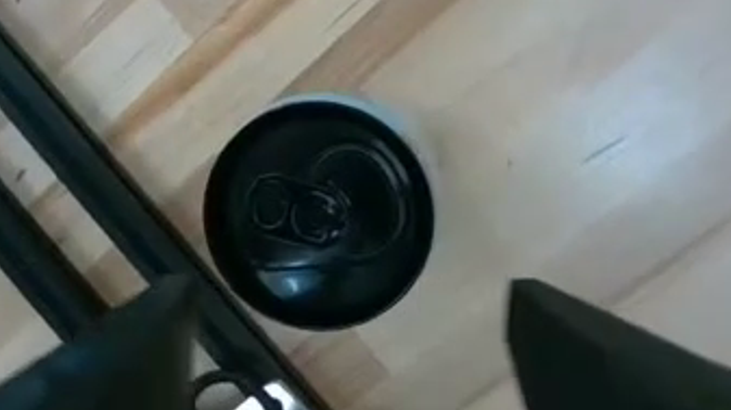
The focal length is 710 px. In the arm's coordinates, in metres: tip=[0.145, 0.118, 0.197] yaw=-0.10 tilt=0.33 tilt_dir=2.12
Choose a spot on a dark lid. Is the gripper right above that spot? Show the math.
Dark lid: pixel (319, 213)
Where the gripper would land: (379, 246)
Gap right in the picture ≈ -0.015 m
Gap up in the picture ≈ 0.008 m
Picture right, in the arm's axes = (cos(yaw), sin(yaw)) = (cos(-0.10), sin(-0.10)) = (0.995, -0.100)
Picture up, in the arm's axes = (-sin(yaw), cos(yaw)) = (0.100, 0.995)
Move = gap right * picture right + gap up * picture up = -0.015 * (0.995, -0.100) + 0.008 * (0.100, 0.995) = (-0.014, 0.009) m
Target = tip + move = (0.145, 0.118) + (-0.014, 0.009) = (0.131, 0.127) m
Length of the move = sqrt((-0.014)^2 + 0.009^2) = 0.017 m
Lined up (within 0.02 m)? 0.017 < 0.02, so yes
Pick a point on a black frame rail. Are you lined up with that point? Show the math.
Black frame rail: pixel (40, 118)
Where the gripper would land: (379, 246)
Gap right in the picture ≈ -0.168 m
Gap up in the picture ≈ 0.030 m
Picture right, in the arm's axes = (cos(yaw), sin(yaw)) = (cos(-0.10), sin(-0.10)) = (0.995, -0.100)
Picture up, in the arm's axes = (-sin(yaw), cos(yaw)) = (0.100, 0.995)
Move = gap right * picture right + gap up * picture up = -0.168 * (0.995, -0.100) + 0.030 * (0.100, 0.995) = (-0.164, 0.047) m
Target = tip + move = (0.145, 0.118) + (-0.164, 0.047) = (-0.019, 0.165) m
Length of the move = sqrt((-0.164)^2 + 0.047^2) = 0.171 m
Lined up (within 0.02 m)? 0.171 >= 0.02, so no
